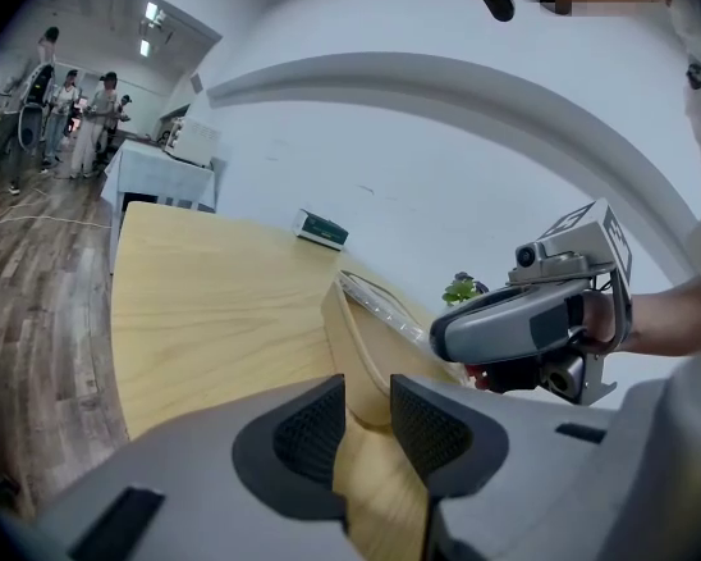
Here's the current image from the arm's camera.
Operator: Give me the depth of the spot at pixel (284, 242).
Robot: about 46.0 centimeters
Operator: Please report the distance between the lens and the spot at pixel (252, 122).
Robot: about 99.5 centimeters
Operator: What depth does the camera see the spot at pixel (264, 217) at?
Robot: about 92.2 centimeters
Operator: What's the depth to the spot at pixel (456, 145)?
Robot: about 50.7 centimeters
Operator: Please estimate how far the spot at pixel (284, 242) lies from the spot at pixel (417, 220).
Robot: about 41.0 centimeters
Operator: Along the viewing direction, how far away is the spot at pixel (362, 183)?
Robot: about 66.7 centimeters
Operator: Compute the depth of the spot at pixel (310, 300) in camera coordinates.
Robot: about 27.7 centimeters
